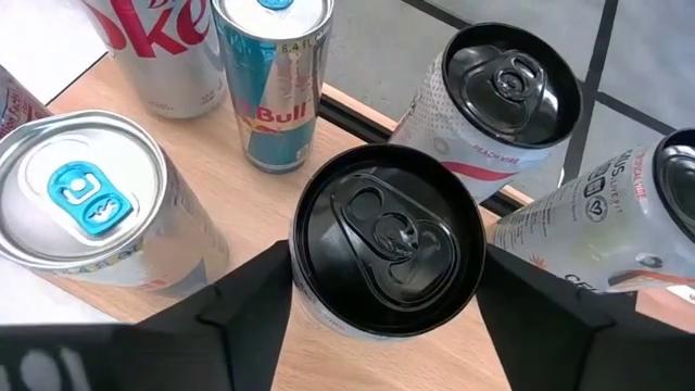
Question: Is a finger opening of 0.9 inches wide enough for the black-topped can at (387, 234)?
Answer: no

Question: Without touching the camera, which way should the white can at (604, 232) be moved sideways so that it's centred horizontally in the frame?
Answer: left

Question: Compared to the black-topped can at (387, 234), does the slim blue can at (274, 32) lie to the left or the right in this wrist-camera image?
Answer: left

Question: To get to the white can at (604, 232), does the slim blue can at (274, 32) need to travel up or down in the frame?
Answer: down

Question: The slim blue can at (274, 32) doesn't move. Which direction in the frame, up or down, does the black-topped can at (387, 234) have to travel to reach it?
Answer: up

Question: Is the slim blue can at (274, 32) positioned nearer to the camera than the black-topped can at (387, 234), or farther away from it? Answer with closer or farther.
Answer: farther

